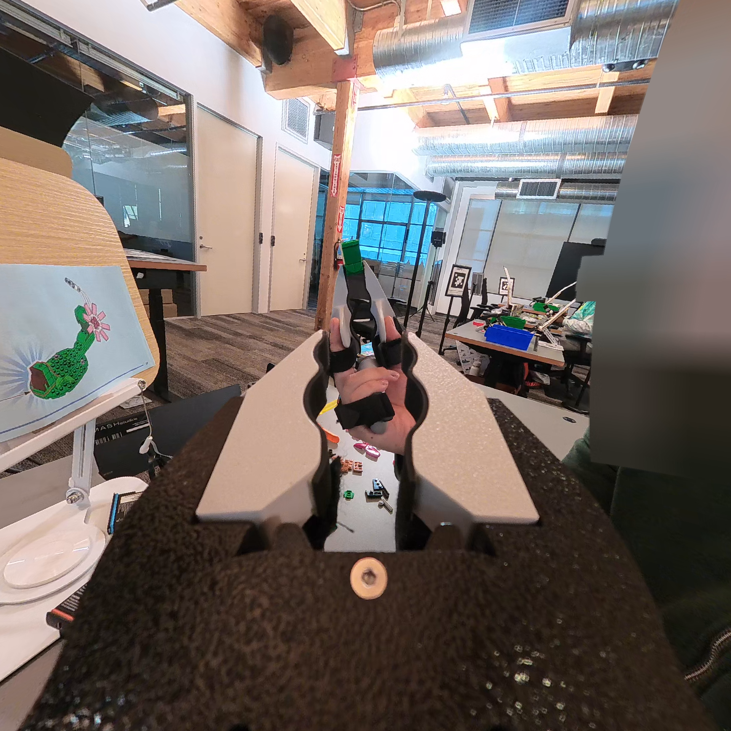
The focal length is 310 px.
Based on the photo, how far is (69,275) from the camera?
296 mm

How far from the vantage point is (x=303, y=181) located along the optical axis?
16.302ft

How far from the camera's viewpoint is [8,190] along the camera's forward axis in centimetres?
26.2

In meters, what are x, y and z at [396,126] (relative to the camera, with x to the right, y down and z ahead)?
(0.456, -3.560, 4.563)

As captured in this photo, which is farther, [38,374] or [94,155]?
[94,155]

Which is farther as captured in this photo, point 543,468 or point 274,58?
point 274,58

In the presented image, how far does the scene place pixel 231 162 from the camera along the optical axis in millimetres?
3900

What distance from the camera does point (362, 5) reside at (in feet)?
10.148

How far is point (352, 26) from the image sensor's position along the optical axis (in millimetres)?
3174

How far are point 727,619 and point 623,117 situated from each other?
540.1cm

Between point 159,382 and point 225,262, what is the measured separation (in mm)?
2815

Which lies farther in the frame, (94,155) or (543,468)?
(94,155)

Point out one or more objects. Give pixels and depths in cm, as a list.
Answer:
- counter (358, 532): 41.0 cm
- small green stud (348, 494): 47.1 cm
- brown plate (351, 466): 53.1 cm
- instruction sheet (67, 344): 28.1 cm
- white stand (47, 554): 31.2 cm

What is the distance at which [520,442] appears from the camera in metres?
0.079

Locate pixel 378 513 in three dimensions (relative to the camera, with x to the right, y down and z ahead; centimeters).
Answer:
(1.9, 21.5, 44.6)

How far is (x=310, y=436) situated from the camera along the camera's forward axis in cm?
8.0

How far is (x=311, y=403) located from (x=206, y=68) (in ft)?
16.025

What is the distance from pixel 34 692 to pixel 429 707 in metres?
0.376
